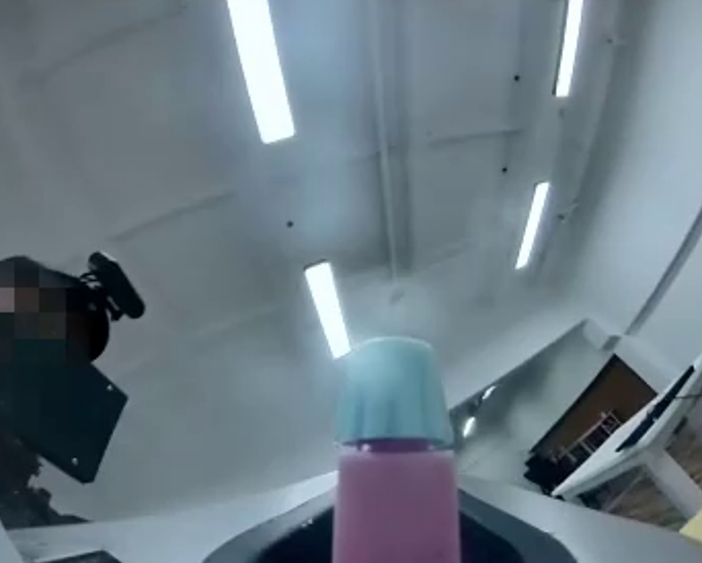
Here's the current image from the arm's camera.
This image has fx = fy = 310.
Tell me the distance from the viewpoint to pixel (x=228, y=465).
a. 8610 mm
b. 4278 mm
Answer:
b.
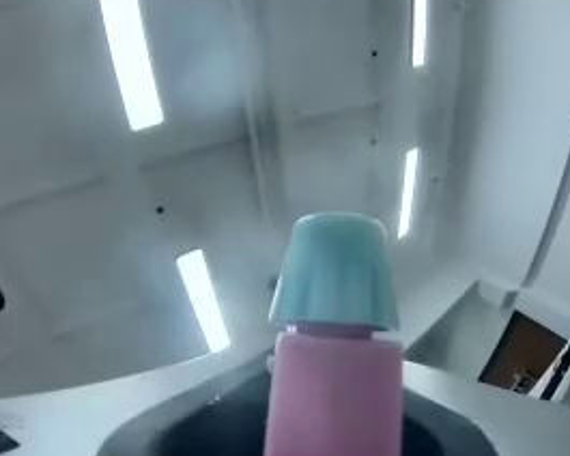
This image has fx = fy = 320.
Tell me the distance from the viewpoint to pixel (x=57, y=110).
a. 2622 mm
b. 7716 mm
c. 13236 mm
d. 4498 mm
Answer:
a.
